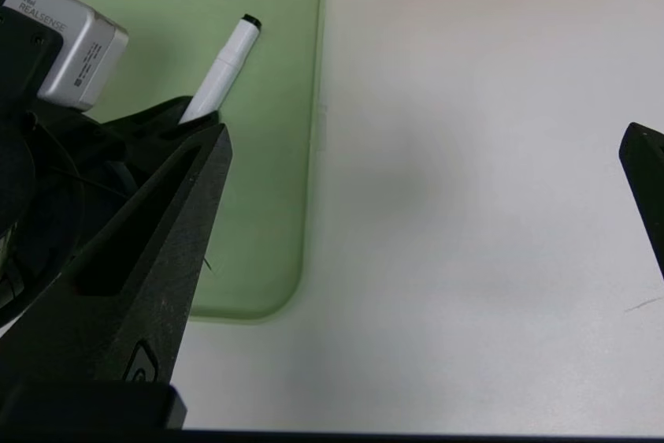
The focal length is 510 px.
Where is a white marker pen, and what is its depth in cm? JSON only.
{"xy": [227, 65], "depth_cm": 33.8}
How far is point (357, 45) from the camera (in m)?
0.349
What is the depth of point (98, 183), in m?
0.235
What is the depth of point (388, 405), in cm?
29.7
